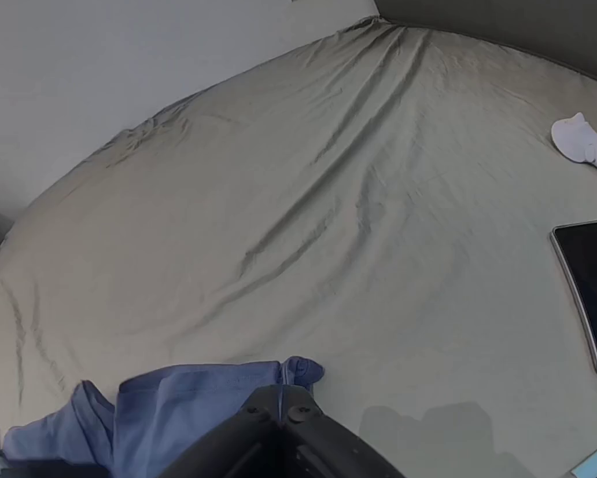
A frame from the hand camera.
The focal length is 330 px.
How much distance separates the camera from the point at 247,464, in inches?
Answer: 2.6in
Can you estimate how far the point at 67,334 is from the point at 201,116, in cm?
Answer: 79.0cm
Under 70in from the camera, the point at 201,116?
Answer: yes
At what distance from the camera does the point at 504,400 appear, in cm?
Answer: 19.8cm
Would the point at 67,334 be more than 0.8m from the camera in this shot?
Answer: no
